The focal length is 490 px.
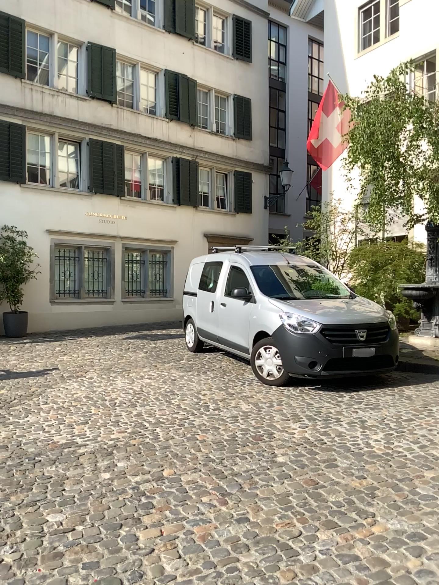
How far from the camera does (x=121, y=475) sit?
3.39 metres

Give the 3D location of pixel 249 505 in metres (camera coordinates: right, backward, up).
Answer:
(0.17, -2.91, -1.28)

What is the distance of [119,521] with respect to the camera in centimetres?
278

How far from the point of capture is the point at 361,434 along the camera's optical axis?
4039 mm

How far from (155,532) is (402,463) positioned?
1802 millimetres

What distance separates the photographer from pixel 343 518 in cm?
272

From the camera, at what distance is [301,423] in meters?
4.40

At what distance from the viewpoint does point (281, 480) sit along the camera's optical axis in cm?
323

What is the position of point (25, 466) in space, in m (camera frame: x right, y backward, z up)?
(-1.43, -3.57, -1.29)

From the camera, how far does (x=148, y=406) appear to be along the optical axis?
4977mm

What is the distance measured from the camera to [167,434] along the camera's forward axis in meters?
4.18

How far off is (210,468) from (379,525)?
1.24 m

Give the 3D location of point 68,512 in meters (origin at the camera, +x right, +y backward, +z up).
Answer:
(-0.90, -2.90, -1.32)

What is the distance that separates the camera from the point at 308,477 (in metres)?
3.25
